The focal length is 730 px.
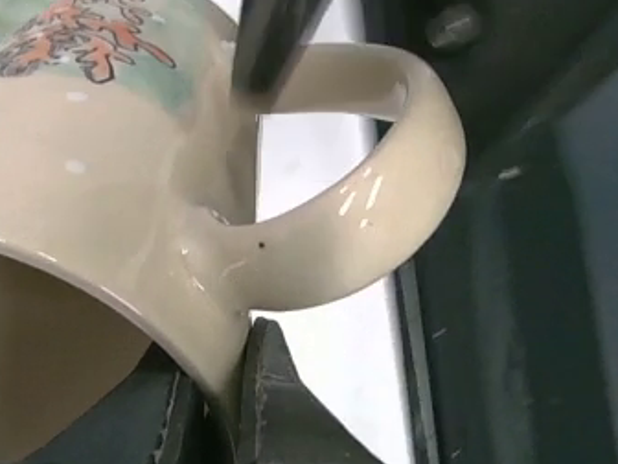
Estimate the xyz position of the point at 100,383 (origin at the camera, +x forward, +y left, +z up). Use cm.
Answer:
(16.2, 4.8, -3.5)

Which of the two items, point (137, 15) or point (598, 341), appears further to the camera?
point (598, 341)

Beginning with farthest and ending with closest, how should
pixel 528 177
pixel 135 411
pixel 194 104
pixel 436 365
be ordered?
pixel 528 177, pixel 436 365, pixel 194 104, pixel 135 411

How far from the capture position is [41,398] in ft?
0.522

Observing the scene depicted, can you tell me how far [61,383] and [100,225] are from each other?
71 millimetres

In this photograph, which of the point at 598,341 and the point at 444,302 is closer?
the point at 444,302

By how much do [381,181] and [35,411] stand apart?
0.097 metres

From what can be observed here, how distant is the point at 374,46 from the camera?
5.66 inches

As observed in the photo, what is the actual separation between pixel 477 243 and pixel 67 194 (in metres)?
0.408

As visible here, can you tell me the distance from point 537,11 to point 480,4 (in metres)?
0.411

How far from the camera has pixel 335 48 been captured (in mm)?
150

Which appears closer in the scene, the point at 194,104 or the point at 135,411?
the point at 135,411

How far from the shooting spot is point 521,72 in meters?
0.123

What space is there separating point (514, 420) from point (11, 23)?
390 millimetres

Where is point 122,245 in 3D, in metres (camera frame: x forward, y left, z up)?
(0.106, 0.028, -0.002)

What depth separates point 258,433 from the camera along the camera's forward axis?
85mm

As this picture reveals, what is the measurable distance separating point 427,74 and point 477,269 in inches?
14.43

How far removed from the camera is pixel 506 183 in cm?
50.3

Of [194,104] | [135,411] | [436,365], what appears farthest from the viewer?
[436,365]

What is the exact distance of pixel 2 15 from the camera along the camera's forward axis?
389mm

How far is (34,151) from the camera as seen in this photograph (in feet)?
0.365

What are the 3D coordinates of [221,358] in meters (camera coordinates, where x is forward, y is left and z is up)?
(0.110, 0.013, -0.019)

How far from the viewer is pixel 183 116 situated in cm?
14.0
